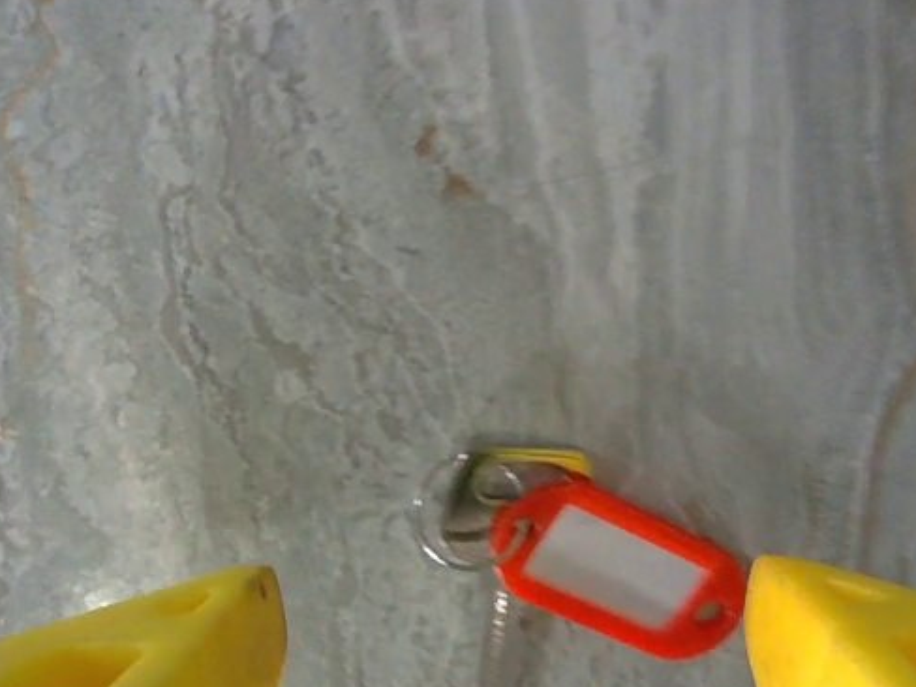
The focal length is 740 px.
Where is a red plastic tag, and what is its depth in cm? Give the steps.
Pixel: (599, 562)
Opposite edges: (590, 626), (645, 512)
Apparent span = √((645 − 590)² + (626 − 512)²) = 127 px
Physical span ≈ 2.1 cm
Depth = focal length × physical span ÷ apparent span = 740 × 2.1 ÷ 127 = 12.2 cm
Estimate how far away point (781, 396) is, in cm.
12.4
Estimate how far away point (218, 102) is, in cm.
10.0
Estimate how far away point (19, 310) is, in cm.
10.0
